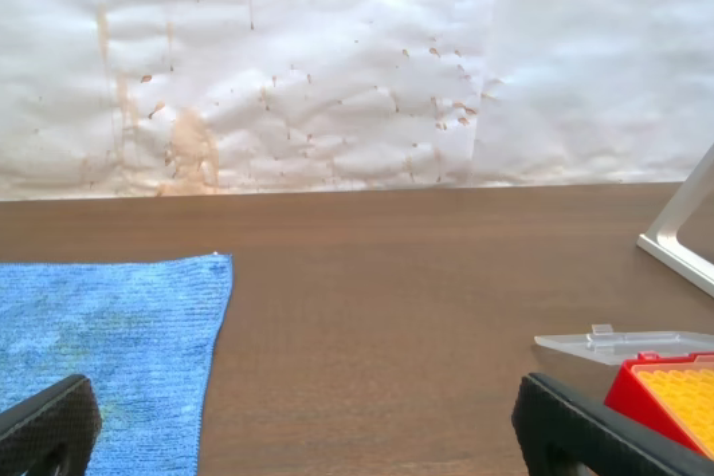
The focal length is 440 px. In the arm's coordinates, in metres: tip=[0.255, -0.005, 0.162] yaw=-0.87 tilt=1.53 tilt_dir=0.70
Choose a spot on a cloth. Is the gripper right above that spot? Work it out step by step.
Cloth: at (14, 326)
Where the gripper would land: below the picture
Gap right in the picture ≈ -0.257 m
Gap up in the picture ≈ 0.209 m
Picture right, in the arm's axes = (cos(yaw), sin(yaw)) = (cos(-0.87), sin(-0.87)) = (0.645, -0.764)
Picture up, in the arm's axes = (-sin(yaw), cos(yaw)) = (0.764, 0.645)
Move = gap right × picture right + gap up × picture up = -0.257 × (0.645, -0.764) + 0.209 × (0.764, 0.645) = (-0.006, 0.331) m
Goal = tip + move = (0.255, -0.005) + (-0.006, 0.331) = (0.249, 0.326) m
Length of the move = √((-0.006)² + 0.331²) = 0.331 m
Lined up (within 0.02 m)? 0.331 ≥ 0.02, so no
